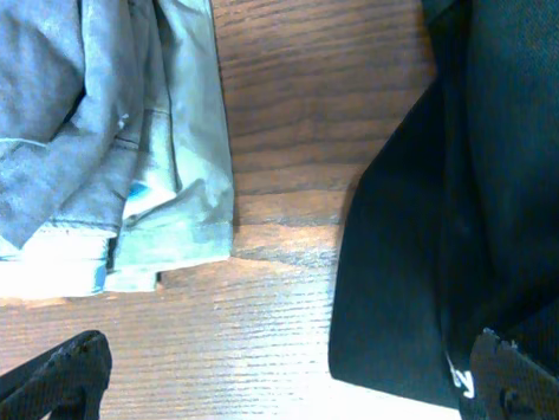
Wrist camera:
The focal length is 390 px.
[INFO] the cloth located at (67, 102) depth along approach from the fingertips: 6.1 centimeters.
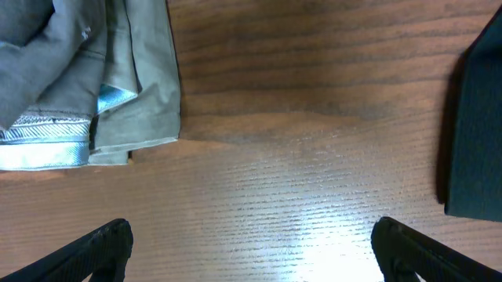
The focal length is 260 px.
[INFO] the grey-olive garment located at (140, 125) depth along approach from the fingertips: 8.2 centimeters.
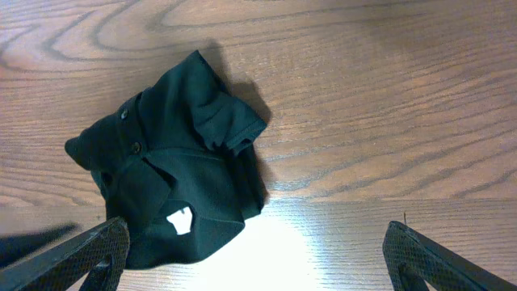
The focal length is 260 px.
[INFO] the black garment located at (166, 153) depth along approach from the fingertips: 17.1 centimeters.
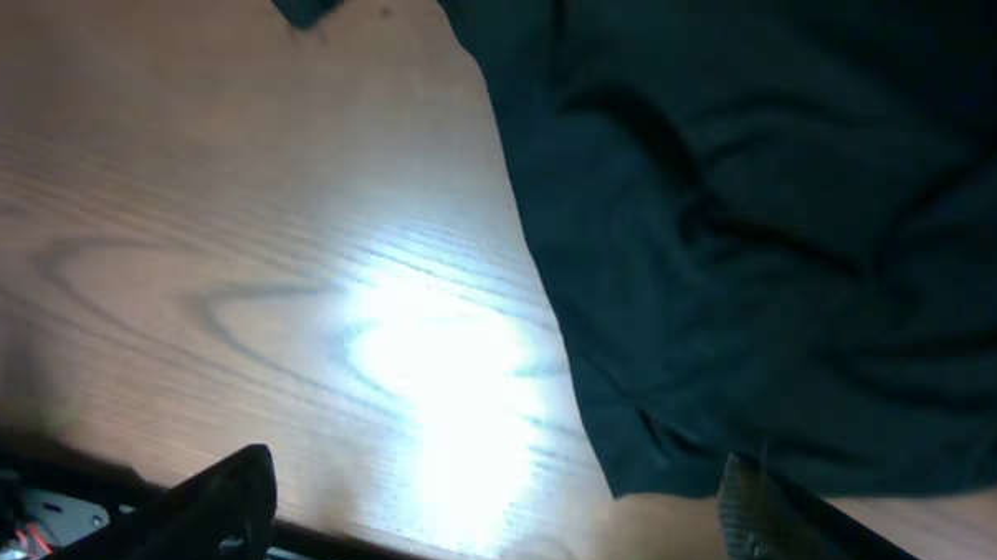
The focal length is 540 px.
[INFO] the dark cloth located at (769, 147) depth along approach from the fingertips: 21.9 centimeters.
